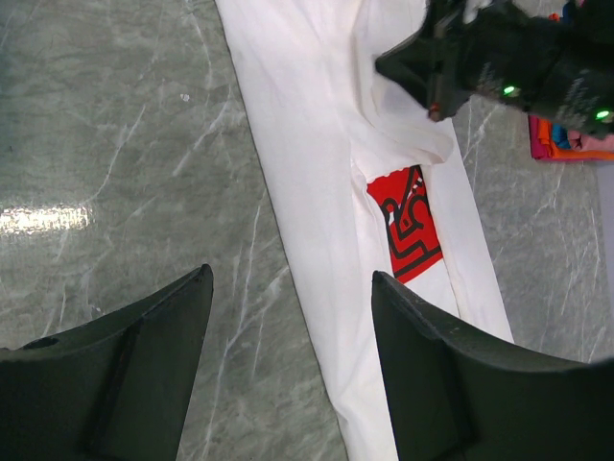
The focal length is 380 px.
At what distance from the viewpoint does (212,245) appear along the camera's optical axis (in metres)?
0.316

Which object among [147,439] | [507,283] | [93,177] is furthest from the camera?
[507,283]

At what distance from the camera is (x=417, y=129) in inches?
17.26

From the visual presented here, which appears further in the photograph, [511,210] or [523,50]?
[511,210]

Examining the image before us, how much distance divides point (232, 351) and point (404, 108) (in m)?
0.318

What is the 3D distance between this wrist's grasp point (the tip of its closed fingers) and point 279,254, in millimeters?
199

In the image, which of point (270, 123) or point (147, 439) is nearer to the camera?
point (147, 439)

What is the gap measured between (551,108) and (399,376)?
0.235m

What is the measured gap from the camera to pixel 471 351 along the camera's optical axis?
0.240 feet

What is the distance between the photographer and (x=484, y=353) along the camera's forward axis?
0.071 metres

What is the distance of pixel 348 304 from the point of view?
14.90 inches

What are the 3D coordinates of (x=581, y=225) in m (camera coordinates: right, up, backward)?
(0.500, 0.014, -0.672)

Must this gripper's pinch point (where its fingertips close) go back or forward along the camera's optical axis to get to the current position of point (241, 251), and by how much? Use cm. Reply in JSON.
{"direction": "forward", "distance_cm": 18.0}

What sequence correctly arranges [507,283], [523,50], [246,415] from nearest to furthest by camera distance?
[523,50]
[246,415]
[507,283]

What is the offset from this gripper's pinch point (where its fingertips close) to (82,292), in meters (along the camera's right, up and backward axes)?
(-0.153, -0.025, -0.115)

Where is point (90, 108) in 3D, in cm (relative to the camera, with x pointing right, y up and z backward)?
(-15.8, 9.2, -27.3)

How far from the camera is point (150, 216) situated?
0.291m

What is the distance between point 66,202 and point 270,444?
26.0 cm

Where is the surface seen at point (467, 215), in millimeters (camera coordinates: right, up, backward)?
(211, 23, -488)

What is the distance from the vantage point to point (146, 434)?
0.091 m

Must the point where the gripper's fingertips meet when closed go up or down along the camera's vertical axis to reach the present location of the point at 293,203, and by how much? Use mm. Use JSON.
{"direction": "up", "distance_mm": 46}

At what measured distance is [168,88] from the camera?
0.303 m

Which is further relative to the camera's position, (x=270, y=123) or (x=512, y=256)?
(x=512, y=256)

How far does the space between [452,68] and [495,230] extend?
1.057ft

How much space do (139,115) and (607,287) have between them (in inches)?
33.42

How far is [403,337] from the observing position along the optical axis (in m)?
0.101

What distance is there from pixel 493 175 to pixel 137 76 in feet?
1.538
